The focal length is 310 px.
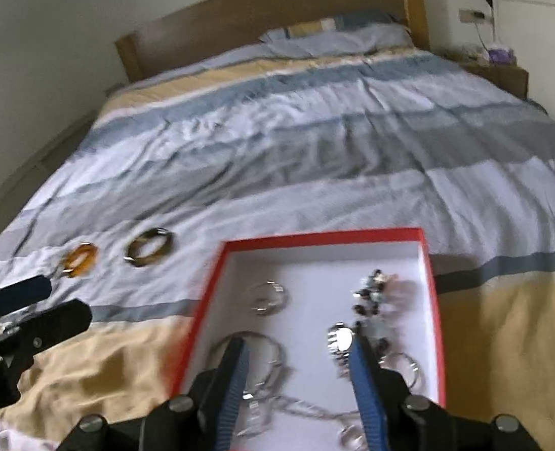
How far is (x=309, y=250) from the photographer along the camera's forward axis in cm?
31.2

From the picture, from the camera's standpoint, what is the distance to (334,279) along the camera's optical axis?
11.67 inches

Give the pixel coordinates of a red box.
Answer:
(435, 307)

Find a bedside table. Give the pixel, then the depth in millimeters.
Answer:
(498,69), 1181 millimeters

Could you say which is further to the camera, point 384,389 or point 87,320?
point 87,320

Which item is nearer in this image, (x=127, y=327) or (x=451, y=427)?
(x=451, y=427)

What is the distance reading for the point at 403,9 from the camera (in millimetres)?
1333

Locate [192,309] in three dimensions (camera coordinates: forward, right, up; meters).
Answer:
(0.313, -0.091, -0.087)

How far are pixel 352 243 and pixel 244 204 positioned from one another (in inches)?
7.64

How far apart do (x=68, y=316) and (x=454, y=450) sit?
0.569ft

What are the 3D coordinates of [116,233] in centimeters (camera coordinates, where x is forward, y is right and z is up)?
(48.5, -27.8, -0.8)

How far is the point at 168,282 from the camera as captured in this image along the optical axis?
359 millimetres

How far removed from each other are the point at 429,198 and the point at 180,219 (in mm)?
353

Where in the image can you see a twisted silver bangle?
(268, 304)

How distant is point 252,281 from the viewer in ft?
1.06

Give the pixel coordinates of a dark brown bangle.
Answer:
(150,247)

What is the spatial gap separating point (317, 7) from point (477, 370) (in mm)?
1815

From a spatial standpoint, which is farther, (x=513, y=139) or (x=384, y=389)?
(x=513, y=139)

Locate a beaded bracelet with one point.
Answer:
(371,290)

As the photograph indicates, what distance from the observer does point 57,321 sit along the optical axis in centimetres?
12.5

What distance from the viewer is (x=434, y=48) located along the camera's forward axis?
148.9 centimetres

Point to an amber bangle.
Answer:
(79, 260)

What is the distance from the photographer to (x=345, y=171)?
17.10 inches
